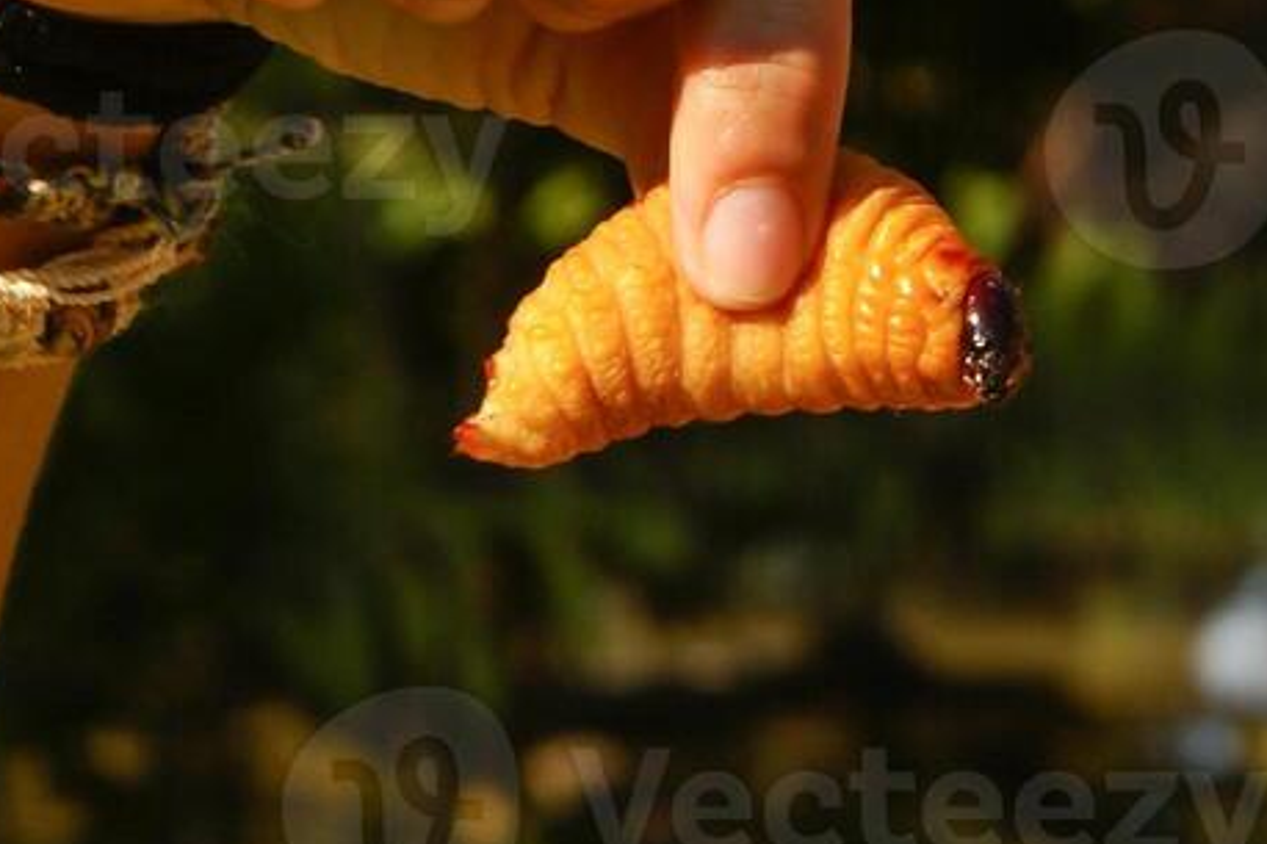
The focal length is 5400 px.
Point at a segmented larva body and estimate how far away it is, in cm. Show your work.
Position in the image: (767, 361)
Edge pixels: (485, 377), (1011, 289)
Size in the image = √((1011 − 485)² + (377 − 289)²) = 533 px
Real size ≈ 5.7 cm
Depth = focal length × real size / size in the image = 5400 × 5.7 / 533 = 57.7 cm
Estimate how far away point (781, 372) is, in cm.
57.2
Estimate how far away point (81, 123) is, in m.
0.62
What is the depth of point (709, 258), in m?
0.57
